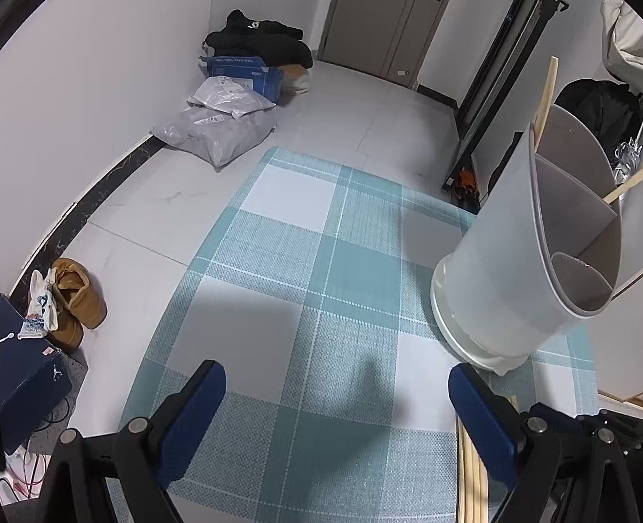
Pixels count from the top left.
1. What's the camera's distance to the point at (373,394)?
Approximately 0.168 metres
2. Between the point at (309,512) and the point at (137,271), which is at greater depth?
The point at (137,271)
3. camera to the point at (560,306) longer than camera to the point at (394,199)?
No
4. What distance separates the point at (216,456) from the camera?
Approximately 0.125 metres
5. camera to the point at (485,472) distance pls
Approximately 0.134 metres
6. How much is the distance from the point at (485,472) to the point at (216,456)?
Approximately 0.180 metres
